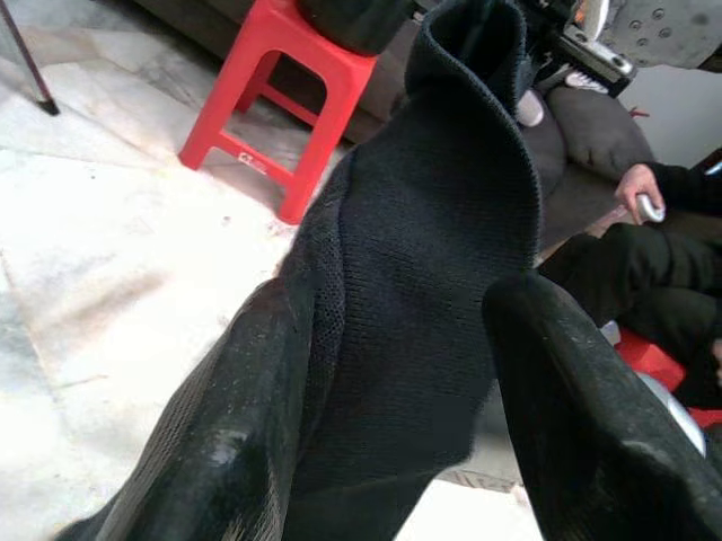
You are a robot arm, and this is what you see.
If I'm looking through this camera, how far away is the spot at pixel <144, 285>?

Relative to the camera, the spot at pixel <144, 285> sits at a depth of 90.0 centimeters.

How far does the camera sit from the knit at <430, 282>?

The knit at <430, 282> has a depth from the camera of 11.0 centimeters.

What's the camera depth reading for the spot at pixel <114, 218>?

The spot at pixel <114, 218> sits 94.6 centimeters from the camera.

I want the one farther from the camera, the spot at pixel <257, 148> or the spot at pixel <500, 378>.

Between the spot at pixel <257, 148> and the spot at pixel <500, 378>, the object deeper in the scene is the spot at pixel <257, 148>.

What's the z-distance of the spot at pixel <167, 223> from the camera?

The spot at pixel <167, 223> has a depth from the camera of 100.9 centimeters.

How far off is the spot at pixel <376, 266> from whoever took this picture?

Measured from the camera, the spot at pixel <376, 266> is 10.7 centimeters away.

